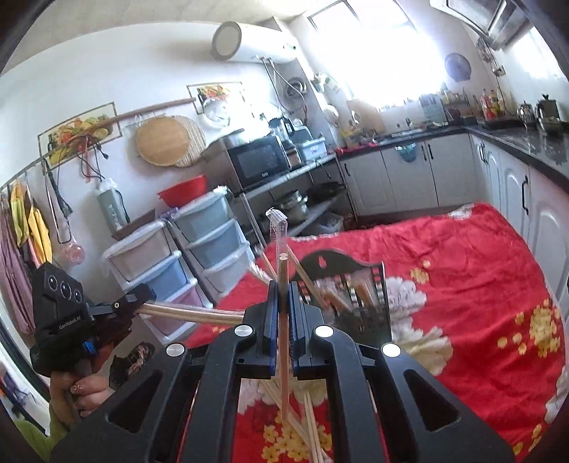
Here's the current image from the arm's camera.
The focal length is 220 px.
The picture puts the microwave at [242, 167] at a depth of forty-seven inches.
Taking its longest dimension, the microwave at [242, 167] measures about twenty-two inches.
